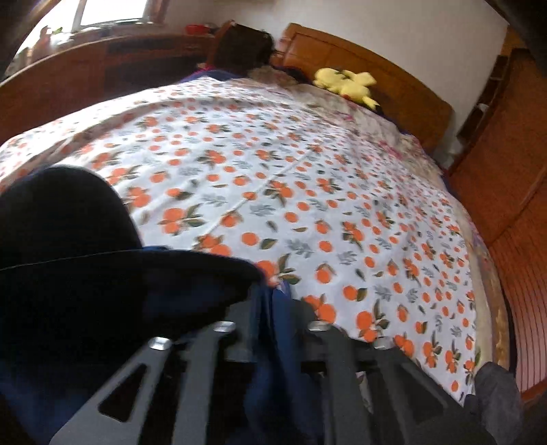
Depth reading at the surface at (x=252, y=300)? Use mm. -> Approx. 100 millimeters
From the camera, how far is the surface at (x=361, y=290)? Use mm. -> Approx. 260 millimeters
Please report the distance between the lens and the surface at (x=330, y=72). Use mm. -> Approx. 1107 millimeters
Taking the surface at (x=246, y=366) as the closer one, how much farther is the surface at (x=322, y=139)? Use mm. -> Approx. 530 millimeters
